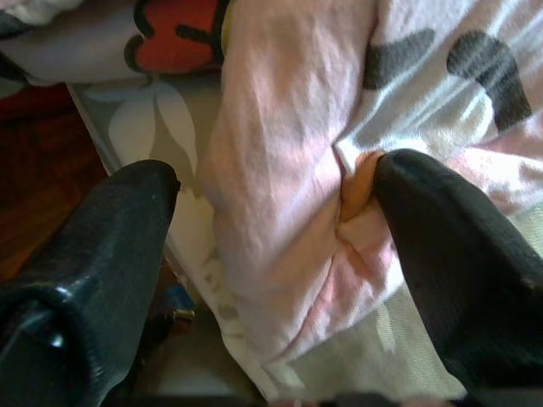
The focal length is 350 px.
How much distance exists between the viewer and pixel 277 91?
0.07 metres

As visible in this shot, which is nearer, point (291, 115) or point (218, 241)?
point (291, 115)

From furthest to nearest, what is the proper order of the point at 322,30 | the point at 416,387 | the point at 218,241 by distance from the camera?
the point at 416,387 > the point at 218,241 > the point at 322,30

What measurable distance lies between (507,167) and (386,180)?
0.05 meters

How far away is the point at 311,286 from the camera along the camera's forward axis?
3.97 inches

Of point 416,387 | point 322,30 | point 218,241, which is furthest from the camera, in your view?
point 416,387

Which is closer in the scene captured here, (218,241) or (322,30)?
(322,30)

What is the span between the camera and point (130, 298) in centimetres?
6.7

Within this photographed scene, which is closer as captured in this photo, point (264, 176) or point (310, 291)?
point (264, 176)

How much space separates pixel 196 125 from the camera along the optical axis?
0.14 metres

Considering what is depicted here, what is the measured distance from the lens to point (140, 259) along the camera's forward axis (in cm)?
7.2

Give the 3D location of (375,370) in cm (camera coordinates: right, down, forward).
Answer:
(3.9, 6.3, 13.0)

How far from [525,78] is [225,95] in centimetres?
8.4

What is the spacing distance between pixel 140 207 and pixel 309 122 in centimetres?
4.0

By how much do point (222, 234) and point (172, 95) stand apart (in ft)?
0.25

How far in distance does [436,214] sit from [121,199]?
0.06 metres

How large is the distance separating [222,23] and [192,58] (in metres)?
0.02

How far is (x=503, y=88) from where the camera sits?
0.10 m

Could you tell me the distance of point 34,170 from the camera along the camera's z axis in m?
0.83

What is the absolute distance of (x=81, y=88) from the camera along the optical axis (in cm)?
15.4

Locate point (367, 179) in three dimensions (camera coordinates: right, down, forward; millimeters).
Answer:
(27, -7, 99)

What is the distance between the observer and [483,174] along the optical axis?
10.8cm

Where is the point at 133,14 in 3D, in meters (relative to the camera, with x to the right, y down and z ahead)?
(-0.045, -0.062, 0.111)
